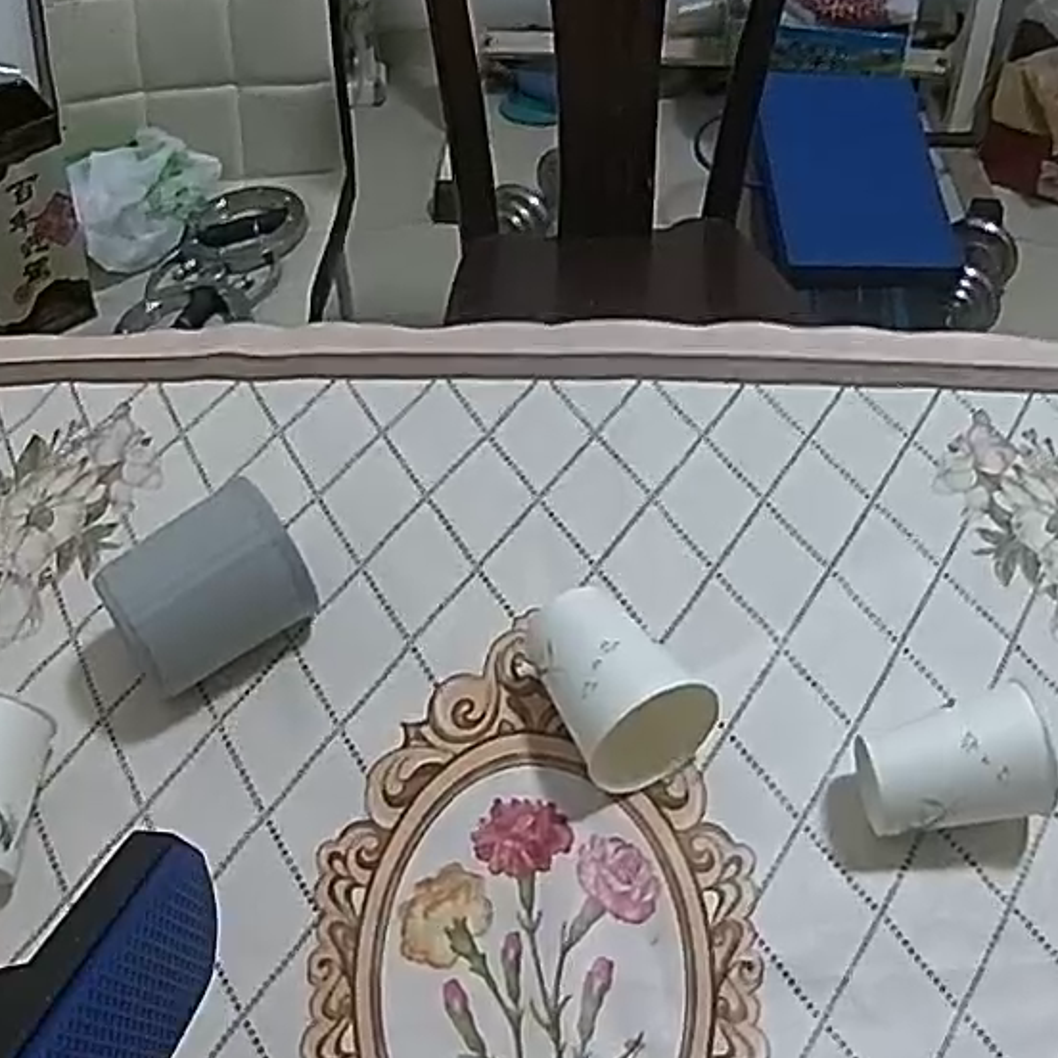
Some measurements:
Sanity check: how long is the white paper cup at column 627, row 700 really? Reply in plain English.
It measures roughly 10.4 cm.
Does the white paper cup at column 627, row 700 measure wider than 13 cm across? Yes or no?
No.
Estimate the distance that separates the white paper cup at column 627, row 700 and the grey cup at column 202, row 587. Reply in plain English.
Best guess: 22.3 cm.
